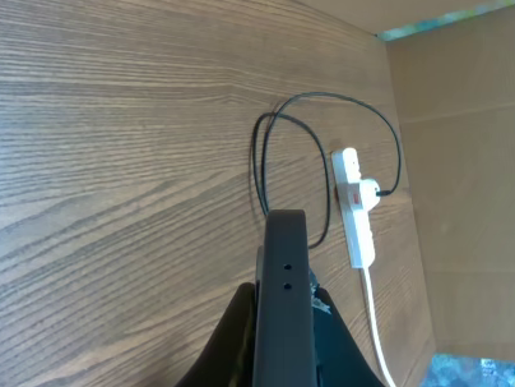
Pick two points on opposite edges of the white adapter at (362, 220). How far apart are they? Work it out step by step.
Physical size ~ 20.8 cm
Edge pixels: (351, 149), (370, 265)
Size in pixels = sqrt((370 - 351)**2 + (265 - 149)**2) = 118 px
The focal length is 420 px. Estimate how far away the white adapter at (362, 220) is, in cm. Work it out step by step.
Depth = focal length * physical size / size in pixels = 420 * 20.8 / 118 = 74.0 cm
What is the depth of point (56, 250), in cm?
31.3
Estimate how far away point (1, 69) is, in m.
0.30
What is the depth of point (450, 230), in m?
1.02
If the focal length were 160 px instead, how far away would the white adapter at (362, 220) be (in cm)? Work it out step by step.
Depth = focal length * physical size / size in pixels = 160 * 20.8 / 118 = 28.2 cm
